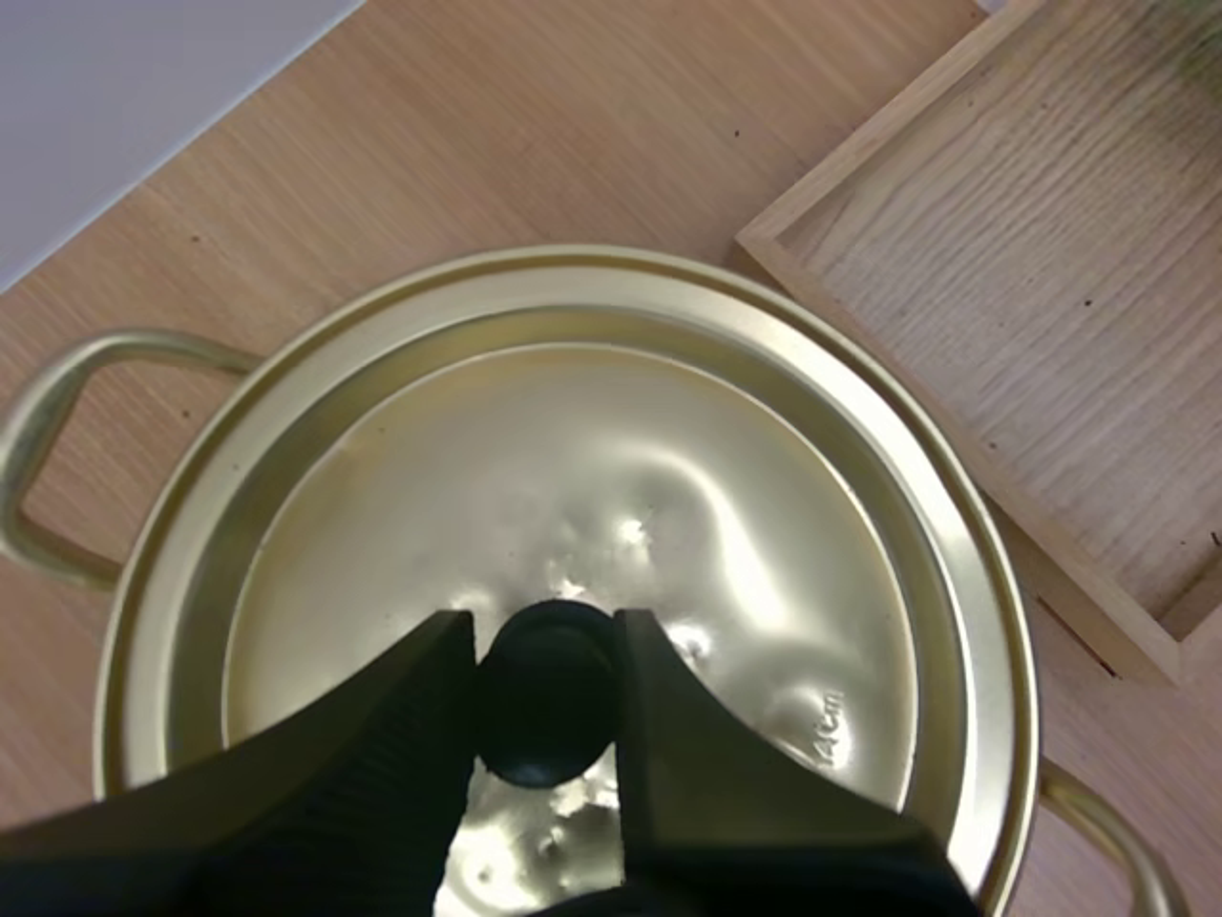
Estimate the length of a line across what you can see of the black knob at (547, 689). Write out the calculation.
Physical size ≈ 3.0 cm
Edge pixels: (547, 600), (547, 788)
Size in pixels = 788 - 600 = 188 px
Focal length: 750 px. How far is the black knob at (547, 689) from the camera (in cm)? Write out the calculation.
Depth = focal length * physical size / size in pixels = 750 * 3.0 / 188 = 12.0 cm
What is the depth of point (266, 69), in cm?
23.6
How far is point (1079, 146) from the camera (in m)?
0.22
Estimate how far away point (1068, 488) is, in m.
0.20
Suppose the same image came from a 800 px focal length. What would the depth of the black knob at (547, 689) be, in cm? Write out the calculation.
Depth = focal length * physical size / size in pixels = 800 * 3.0 / 188 = 12.8 cm
